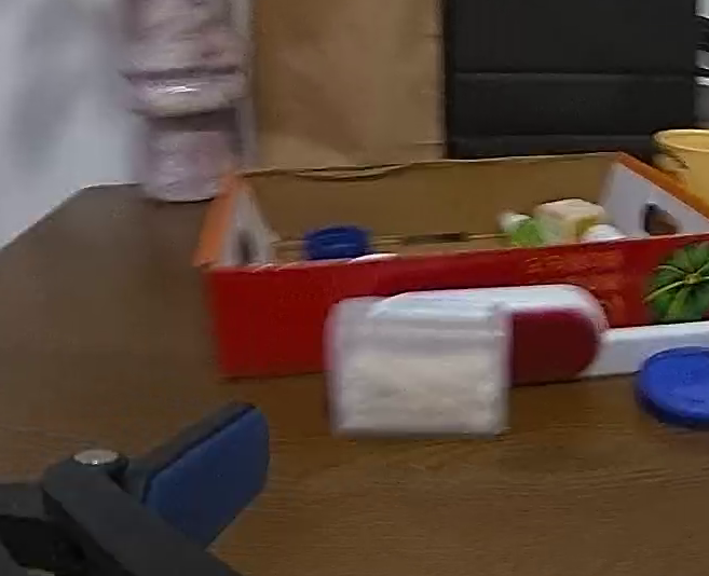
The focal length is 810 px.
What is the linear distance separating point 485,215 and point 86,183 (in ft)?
1.748

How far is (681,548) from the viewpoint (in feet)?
0.991

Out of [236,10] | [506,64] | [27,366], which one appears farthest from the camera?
[236,10]

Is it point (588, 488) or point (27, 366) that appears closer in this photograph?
point (588, 488)

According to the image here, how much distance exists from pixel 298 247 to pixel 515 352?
0.284 m

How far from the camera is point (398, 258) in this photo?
1.451 ft

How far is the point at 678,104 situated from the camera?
74.7 centimetres

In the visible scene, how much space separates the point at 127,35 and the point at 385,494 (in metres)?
0.597

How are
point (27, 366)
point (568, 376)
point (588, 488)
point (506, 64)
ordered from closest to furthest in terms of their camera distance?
point (588, 488) → point (568, 376) → point (27, 366) → point (506, 64)

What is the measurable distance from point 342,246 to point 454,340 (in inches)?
10.02

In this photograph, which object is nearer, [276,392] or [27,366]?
[276,392]

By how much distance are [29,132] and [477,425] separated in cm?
76.9

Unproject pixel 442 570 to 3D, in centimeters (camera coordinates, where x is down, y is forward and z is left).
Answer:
(11.4, 31.0, -3.2)

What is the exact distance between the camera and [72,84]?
3.005ft

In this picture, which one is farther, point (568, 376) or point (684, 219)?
point (684, 219)

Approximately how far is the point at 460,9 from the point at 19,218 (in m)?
0.618

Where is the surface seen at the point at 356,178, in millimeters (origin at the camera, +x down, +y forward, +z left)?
(-89, 658, -1)

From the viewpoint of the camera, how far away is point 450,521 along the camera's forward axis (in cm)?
33.8

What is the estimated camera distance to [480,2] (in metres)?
0.740

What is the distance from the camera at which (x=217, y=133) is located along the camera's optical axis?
2.721ft

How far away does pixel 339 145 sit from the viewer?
83.3 centimetres

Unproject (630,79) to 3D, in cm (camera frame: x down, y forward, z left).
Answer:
(-20.7, 74.5, -27.0)

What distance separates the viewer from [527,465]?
370mm
